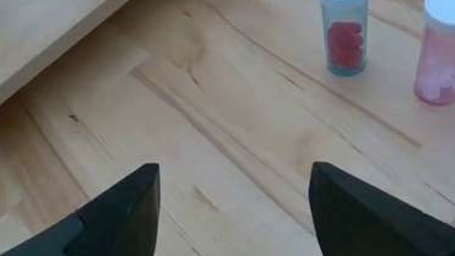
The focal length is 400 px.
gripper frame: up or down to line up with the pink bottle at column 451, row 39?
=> Up
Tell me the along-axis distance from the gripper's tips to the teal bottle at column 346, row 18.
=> 11.0 centimeters
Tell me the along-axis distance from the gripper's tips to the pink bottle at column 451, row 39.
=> 7.7 centimeters
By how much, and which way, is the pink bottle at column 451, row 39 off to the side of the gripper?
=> 9.9 centimeters to the right
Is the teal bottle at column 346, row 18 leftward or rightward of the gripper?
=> Right
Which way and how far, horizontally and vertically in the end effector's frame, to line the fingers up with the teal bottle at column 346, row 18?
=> 6.3 centimeters to the right / 2.8 centimeters up
